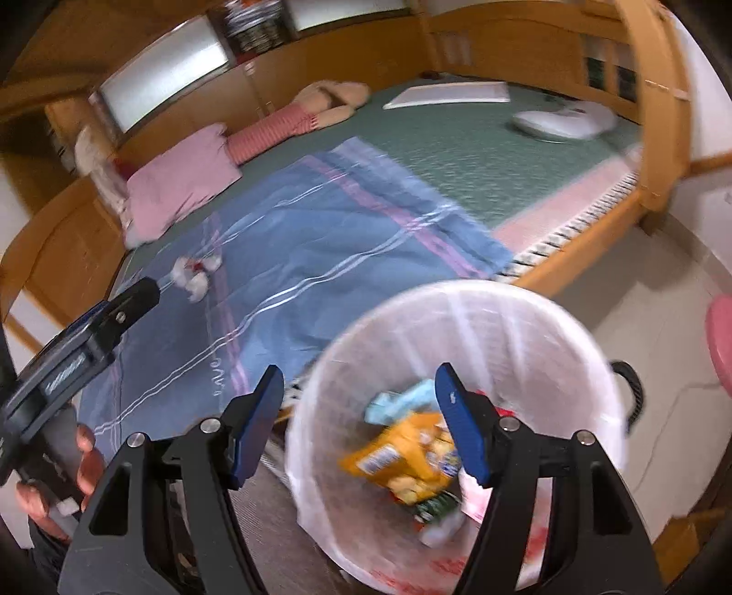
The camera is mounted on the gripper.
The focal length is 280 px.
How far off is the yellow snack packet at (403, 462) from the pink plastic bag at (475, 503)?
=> Roughly 3.3 inches
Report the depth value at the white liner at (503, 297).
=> Roughly 9.3 inches
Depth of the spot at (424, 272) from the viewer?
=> Roughly 14.1 inches
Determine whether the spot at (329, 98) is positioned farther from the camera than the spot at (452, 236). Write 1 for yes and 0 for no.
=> 1
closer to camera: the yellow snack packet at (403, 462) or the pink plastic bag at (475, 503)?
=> The pink plastic bag
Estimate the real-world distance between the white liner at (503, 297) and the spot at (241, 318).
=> Roughly 14.2 inches
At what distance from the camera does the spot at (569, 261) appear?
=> Roughly 14.3 inches
